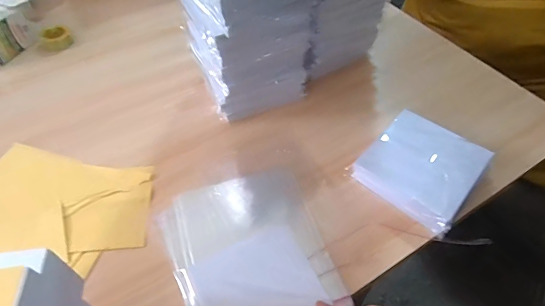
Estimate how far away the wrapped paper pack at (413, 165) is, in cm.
56.7
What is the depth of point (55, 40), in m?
0.810
